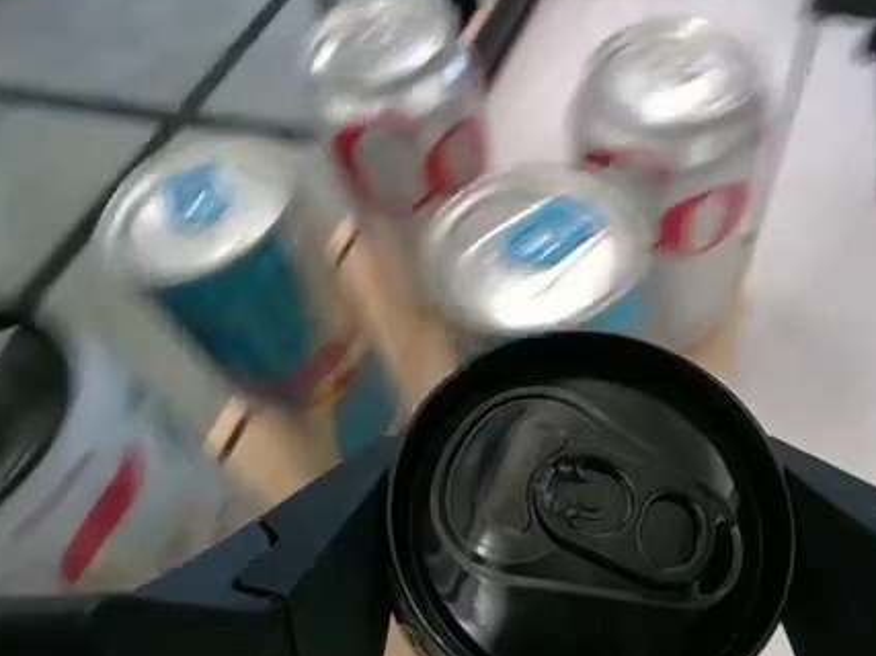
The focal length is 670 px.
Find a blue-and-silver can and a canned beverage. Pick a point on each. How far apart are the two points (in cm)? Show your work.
Blue-and-silver can: at (536, 240), depth ≈ 16.2 cm
Canned beverage: at (212, 232), depth ≈ 17.3 cm
Difference across the image ≈ 8.5 cm
Depth difference = 17.3 - 16.2 = 1.1 cm
Total distance = √(difference across the image² + depth difference²) = √(8.5² + 1.1²) = 8.6 cm
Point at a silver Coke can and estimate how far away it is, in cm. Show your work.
Position in the image: (390, 60)
Opposite edges: (332, 160), (485, 130)
Span in pixels = √((485 - 332)² + (160 - 130)²) = 156 px
Real span ≈ 5.6 cm
Depth = focal length × real span / span in pixels = 670 × 5.6 / 156 = 24.1 cm
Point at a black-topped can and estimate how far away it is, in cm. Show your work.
Position in the image: (589, 519)
Opposite edges: (390, 522), (790, 522)
Span in pixels = 790 - 390 = 400 px
Real span ≈ 5.4 cm
Depth = focal length × real span / span in pixels = 670 × 5.4 / 400 = 9.0 cm
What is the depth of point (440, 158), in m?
0.24
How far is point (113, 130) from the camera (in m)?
1.90
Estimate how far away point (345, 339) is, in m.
0.21
